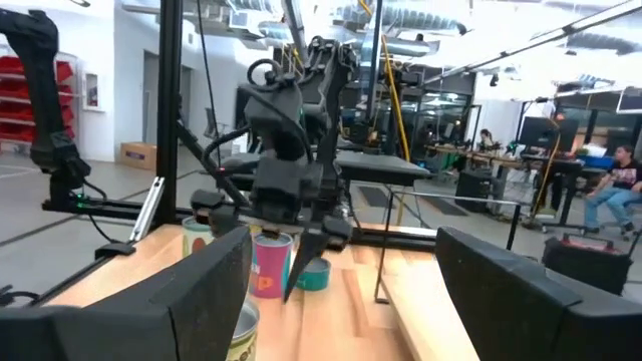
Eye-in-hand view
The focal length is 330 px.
Say the depth of the spot at (x=109, y=94). Roughly is fine.
Answer:
4.5 m.
From this vantage point, how far off is the spot at (x=468, y=159)? Roughly is fine.
Answer:
4.8 m.
What distance is the spot at (x=112, y=29) from the camera at? Roughly is fine.
Answer:
4.3 m.
Give me the depth of the spot at (x=135, y=115). Roughly is fine.
Answer:
4.9 m.
How far does the spot at (x=581, y=146) lie from the point of view of this shot? Roughly is fine.
Answer:
4.3 m.
